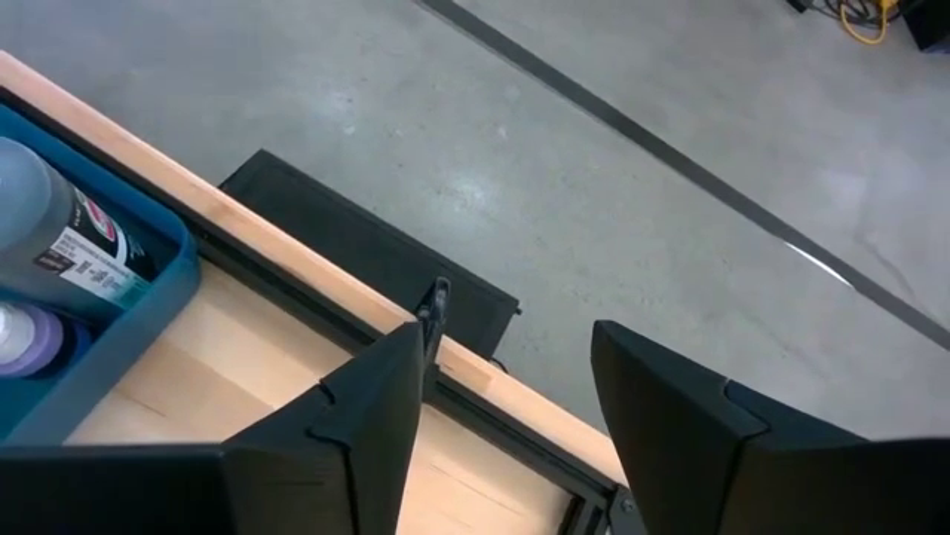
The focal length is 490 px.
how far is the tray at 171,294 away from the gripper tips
240 mm

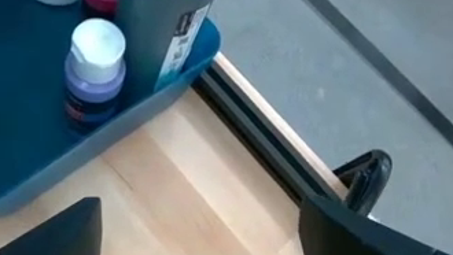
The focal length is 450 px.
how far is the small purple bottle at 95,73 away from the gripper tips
141 mm

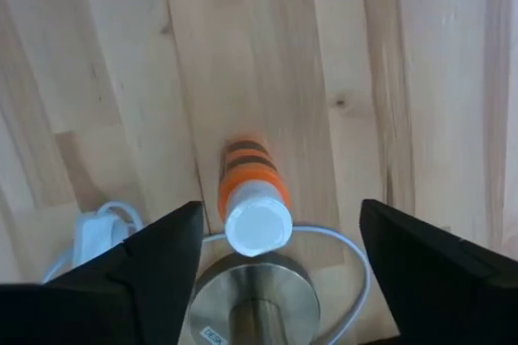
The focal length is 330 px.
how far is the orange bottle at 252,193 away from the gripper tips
28 mm

